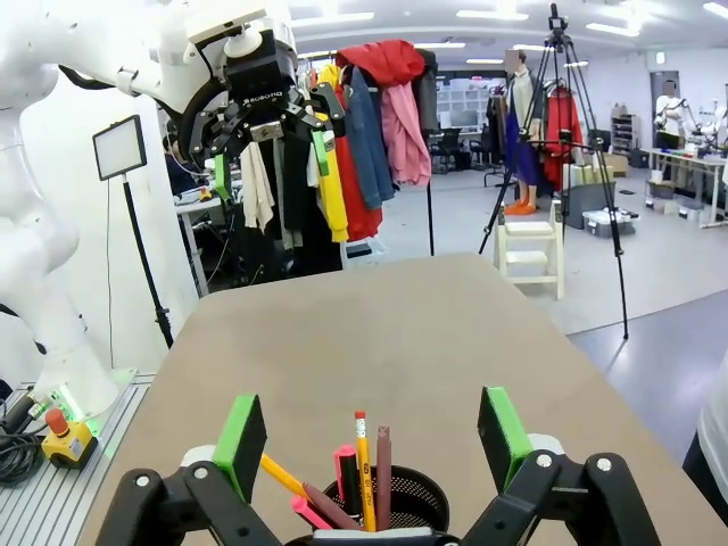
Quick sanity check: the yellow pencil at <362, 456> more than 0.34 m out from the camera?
no

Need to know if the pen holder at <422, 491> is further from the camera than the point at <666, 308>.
no

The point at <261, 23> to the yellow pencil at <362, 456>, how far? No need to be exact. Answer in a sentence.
The point at <261, 23> and the yellow pencil at <362, 456> sit about 0.4 m from each other.

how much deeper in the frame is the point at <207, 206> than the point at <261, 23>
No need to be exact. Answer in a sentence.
In this image, the point at <207, 206> is behind the point at <261, 23> by roughly 2.3 m.

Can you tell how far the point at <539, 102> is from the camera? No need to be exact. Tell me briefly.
The point at <539, 102> sits 3.8 m from the camera.

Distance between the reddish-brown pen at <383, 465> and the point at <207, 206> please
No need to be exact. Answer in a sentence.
Measured in 3D, the distance from the reddish-brown pen at <383, 465> to the point at <207, 206> is 2.8 m.

